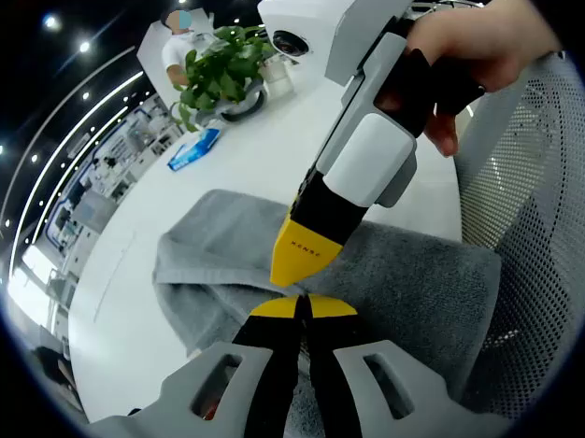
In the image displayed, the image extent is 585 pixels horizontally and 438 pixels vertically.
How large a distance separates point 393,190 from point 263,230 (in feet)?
0.423

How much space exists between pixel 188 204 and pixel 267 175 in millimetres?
169

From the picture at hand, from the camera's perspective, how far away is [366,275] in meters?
0.122

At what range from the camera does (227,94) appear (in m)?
0.436

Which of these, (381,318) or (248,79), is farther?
(248,79)

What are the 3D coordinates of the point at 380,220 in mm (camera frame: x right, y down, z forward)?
(75, 2, 158)

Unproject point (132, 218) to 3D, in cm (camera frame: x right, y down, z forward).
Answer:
(-50.0, 0.2, 46.9)

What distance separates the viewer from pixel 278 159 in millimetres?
293

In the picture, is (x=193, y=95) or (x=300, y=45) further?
(x=193, y=95)

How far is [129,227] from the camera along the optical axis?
43.1 centimetres

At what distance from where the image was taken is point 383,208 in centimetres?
16.4

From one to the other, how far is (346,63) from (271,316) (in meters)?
0.131

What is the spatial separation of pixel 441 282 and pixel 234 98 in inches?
22.71

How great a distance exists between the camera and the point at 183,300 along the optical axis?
169mm

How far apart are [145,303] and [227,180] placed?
240 mm

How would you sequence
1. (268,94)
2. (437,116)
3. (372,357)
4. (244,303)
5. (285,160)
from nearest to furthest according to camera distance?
(372,357) < (437,116) < (244,303) < (285,160) < (268,94)

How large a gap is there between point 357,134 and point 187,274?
0.188 metres

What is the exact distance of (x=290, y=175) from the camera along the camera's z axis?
0.251m

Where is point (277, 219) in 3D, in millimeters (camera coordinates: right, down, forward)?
(-15, 0, 190)

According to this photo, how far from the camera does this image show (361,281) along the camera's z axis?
4.79 inches

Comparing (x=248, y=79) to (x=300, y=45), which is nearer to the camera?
(x=300, y=45)

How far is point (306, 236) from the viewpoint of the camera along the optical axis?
0.092 metres

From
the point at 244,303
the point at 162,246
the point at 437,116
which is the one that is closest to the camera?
the point at 437,116
